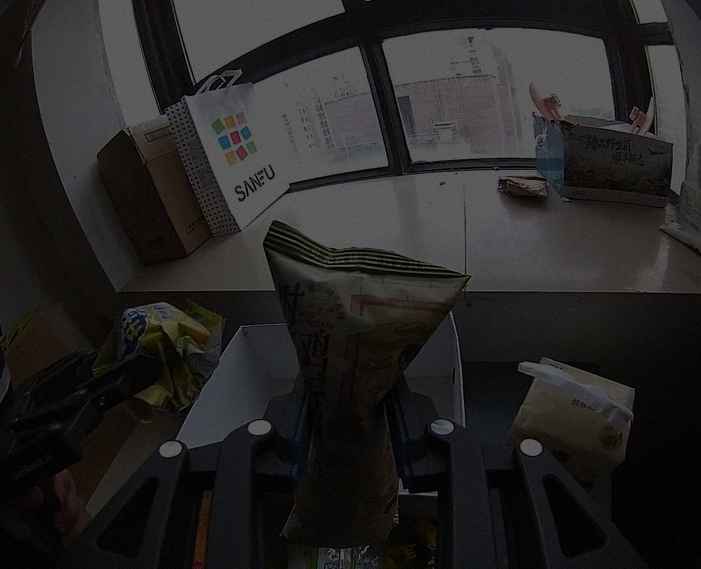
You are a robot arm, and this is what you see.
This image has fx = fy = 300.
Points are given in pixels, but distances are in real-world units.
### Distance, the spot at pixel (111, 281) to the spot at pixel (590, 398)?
approximately 1045 millimetres

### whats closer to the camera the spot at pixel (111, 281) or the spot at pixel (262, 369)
the spot at pixel (262, 369)

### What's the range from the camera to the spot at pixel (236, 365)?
approximately 376 millimetres

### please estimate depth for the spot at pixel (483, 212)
approximately 489 millimetres

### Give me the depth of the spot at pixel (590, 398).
approximately 172 millimetres

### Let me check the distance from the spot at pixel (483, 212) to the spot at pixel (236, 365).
approximately 477 millimetres

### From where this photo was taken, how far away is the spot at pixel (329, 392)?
approximately 89 millimetres

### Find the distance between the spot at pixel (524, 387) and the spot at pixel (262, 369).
approximately 381 millimetres

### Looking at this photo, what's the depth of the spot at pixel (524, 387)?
approximately 331 millimetres

